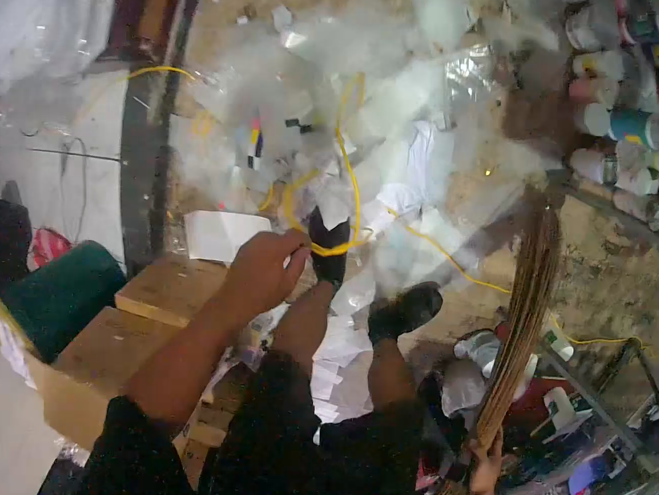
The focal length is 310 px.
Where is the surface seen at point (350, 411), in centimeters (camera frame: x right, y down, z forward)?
(8.8, 75.3, 128.7)

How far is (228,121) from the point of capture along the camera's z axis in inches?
32.89

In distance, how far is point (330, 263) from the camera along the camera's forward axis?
3.155ft

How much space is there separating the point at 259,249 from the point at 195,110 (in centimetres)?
70.0

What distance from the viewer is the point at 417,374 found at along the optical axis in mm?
1076

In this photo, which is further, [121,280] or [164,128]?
[121,280]

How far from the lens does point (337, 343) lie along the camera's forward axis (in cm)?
115.1

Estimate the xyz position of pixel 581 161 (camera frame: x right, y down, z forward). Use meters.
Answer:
(0.854, -0.309, 0.771)

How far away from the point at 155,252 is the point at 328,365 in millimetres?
810

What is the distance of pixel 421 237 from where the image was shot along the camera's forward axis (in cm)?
92.3

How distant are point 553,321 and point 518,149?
2.310 ft

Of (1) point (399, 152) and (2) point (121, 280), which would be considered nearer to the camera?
(1) point (399, 152)

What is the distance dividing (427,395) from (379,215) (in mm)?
687

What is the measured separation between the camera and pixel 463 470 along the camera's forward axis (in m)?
0.39

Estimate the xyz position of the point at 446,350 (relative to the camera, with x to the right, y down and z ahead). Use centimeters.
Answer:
(43.2, 37.9, 104.6)

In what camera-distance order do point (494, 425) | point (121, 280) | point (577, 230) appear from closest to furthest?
point (494, 425) < point (577, 230) < point (121, 280)

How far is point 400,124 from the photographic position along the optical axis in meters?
0.77

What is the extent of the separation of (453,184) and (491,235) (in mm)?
224

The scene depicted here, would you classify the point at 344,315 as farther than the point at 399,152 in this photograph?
Yes

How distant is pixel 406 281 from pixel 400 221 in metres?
0.21

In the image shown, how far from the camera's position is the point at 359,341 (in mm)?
1097

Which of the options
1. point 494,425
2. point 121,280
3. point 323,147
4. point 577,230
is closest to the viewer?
point 494,425

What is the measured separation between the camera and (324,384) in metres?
1.28
